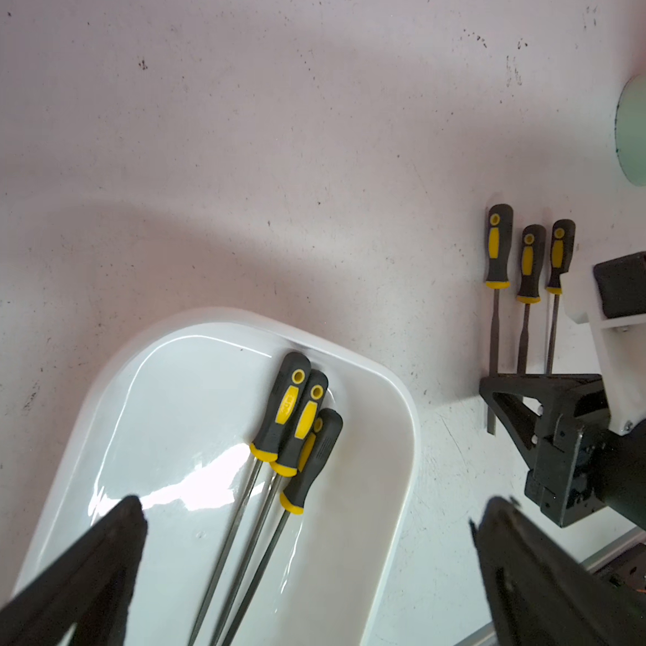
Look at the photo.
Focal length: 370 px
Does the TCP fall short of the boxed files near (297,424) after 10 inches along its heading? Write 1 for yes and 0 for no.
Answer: 0
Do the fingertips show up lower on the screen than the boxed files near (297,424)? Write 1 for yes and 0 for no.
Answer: 1
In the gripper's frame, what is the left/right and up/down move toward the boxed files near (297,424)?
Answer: left: 0.3 inches, then down: 2.8 inches
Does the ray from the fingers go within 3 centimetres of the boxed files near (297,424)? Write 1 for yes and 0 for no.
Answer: 0
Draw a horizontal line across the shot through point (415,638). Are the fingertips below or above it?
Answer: above
